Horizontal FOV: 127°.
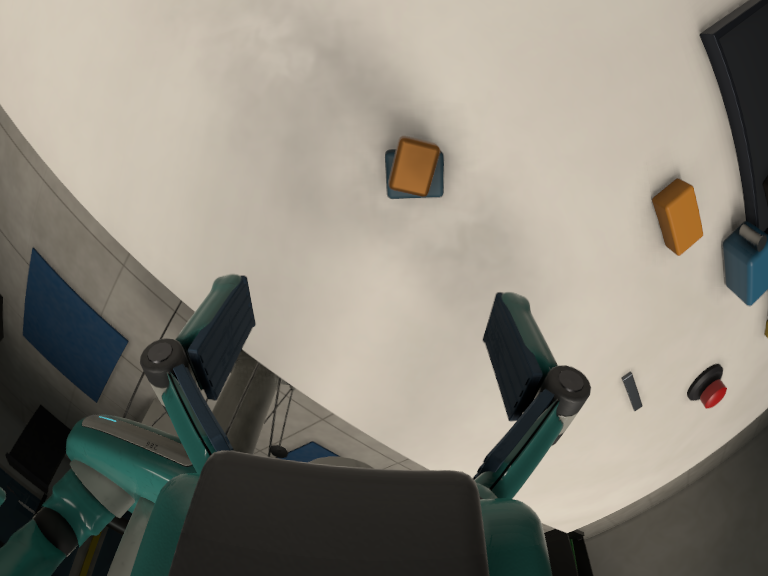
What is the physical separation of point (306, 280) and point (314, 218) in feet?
0.21

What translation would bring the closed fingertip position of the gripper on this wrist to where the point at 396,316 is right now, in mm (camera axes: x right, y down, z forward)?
(18, 21, 215)

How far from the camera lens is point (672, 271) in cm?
31.6

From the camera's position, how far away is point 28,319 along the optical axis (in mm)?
1363

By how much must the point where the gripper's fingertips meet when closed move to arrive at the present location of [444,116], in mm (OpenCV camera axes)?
(53, -142, 110)

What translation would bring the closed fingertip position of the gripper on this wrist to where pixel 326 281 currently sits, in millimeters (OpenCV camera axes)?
(-49, -14, 193)

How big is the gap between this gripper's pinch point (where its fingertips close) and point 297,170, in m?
0.18

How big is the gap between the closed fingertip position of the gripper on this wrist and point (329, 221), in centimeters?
17.8

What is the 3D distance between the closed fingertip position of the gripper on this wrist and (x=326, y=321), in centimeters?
22.7

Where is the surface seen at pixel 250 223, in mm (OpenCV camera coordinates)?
(-121, -59, 296)

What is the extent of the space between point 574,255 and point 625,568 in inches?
220.46

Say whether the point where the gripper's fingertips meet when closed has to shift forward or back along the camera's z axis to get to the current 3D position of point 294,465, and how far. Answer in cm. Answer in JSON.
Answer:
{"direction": "back", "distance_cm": 10.3}

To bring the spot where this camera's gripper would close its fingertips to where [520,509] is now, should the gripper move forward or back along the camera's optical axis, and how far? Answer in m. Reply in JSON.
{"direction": "back", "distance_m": 0.088}

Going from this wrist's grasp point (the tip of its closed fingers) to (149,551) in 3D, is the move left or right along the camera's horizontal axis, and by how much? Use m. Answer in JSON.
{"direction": "left", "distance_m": 0.031}

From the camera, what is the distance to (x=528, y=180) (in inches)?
10.71

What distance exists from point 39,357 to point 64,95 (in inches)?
103.84

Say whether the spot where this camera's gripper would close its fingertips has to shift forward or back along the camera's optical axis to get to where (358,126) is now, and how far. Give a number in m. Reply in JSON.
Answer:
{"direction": "forward", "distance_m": 0.116}

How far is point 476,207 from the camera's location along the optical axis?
0.29 metres

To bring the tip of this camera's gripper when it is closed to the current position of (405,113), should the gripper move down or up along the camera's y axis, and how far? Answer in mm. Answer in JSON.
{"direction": "up", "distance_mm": 143}

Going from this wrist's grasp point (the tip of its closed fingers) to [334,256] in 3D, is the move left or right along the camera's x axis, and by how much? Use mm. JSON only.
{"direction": "left", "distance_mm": 40}
